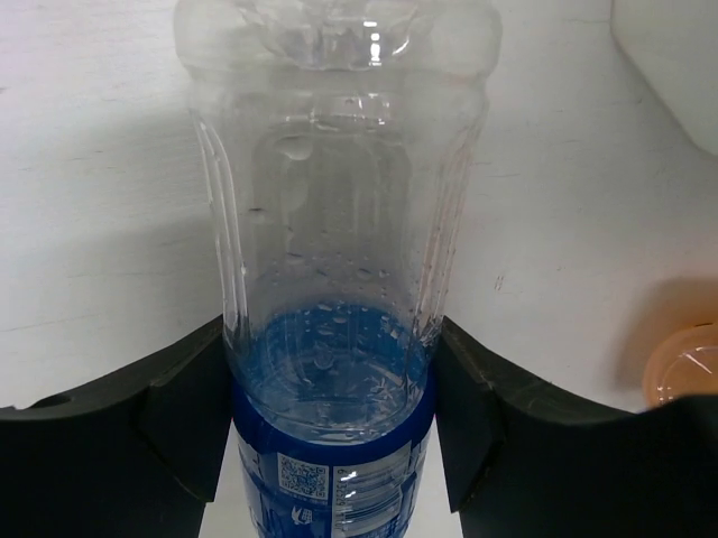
[request] how far the bottle located at (340,109) from gripper fingers
Give it in inches.
[reply] Approximately 2.7 in.
